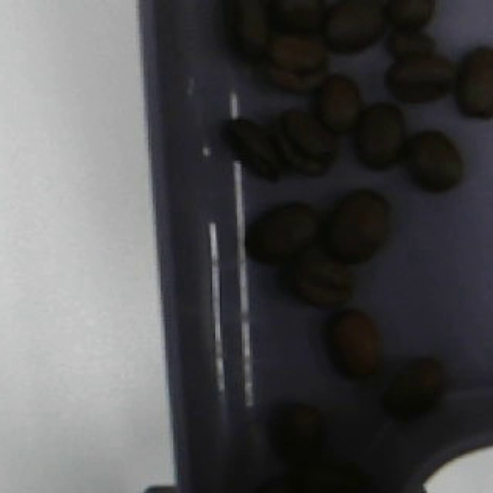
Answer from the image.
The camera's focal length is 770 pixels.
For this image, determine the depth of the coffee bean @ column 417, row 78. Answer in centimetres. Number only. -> 14.5
